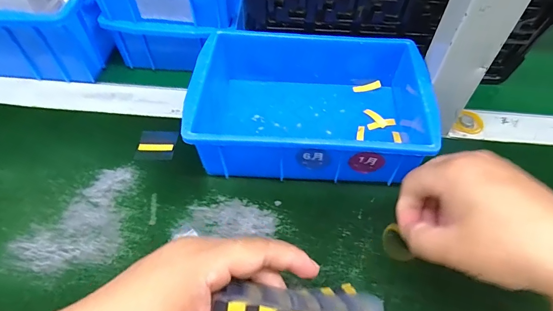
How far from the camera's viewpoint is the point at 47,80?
1.252 ft

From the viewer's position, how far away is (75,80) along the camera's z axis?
386mm

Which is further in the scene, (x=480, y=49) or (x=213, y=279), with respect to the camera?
(x=480, y=49)

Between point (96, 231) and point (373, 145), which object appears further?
point (96, 231)

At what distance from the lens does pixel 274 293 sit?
0.694ft

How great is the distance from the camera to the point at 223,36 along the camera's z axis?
336 mm

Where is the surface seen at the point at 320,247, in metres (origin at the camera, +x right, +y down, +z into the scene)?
(0.035, 0.072, 0.277)

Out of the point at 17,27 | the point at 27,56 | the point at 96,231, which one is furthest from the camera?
the point at 27,56

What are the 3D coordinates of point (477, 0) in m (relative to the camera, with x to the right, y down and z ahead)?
(0.139, -0.107, 0.224)

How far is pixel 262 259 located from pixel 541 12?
0.340m

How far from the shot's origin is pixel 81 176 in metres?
0.319

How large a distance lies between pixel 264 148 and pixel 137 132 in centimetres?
14.3

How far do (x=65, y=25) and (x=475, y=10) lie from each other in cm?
33.9

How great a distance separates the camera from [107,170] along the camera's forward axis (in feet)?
1.059

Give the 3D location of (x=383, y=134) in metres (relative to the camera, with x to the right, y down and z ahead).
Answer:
(0.105, -0.020, 0.331)

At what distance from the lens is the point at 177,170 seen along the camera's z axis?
0.321 m

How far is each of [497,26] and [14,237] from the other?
1.292 ft

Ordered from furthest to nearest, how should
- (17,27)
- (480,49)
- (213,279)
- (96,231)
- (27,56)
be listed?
(27,56), (17,27), (96,231), (480,49), (213,279)

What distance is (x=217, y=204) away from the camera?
11.83 inches

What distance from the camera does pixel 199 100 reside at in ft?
0.942

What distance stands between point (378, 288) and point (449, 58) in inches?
7.36

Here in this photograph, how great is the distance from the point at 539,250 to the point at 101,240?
0.286 m

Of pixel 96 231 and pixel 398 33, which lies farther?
pixel 398 33
